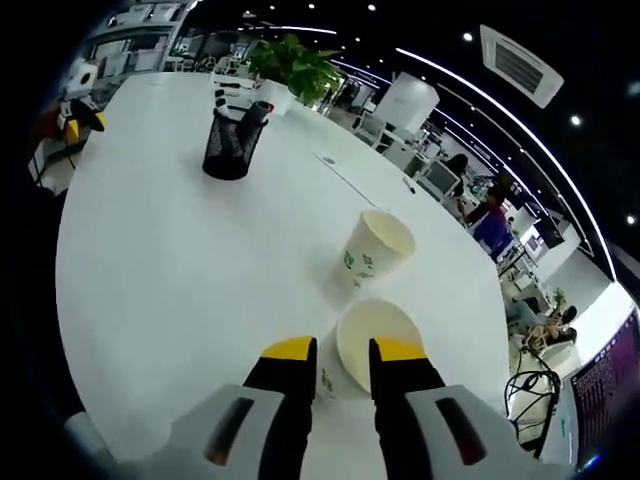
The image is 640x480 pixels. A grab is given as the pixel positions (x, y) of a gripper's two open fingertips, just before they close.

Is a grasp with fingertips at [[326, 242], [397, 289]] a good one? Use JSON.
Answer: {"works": false, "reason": "slips"}

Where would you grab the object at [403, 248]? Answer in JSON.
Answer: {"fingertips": [[346, 223], [403, 273]]}

